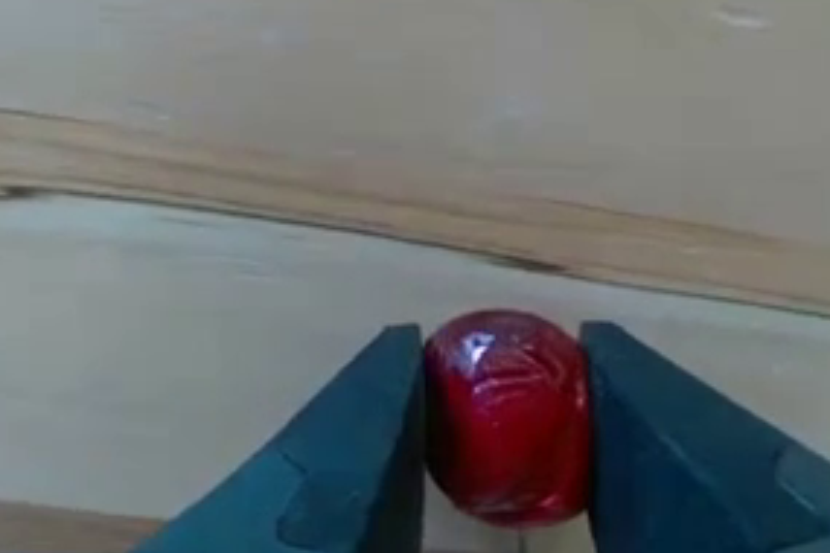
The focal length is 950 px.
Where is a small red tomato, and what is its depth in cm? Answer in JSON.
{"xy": [508, 371], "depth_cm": 9.5}
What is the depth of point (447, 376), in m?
0.098
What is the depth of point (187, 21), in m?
0.107
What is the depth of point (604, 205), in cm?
11.5
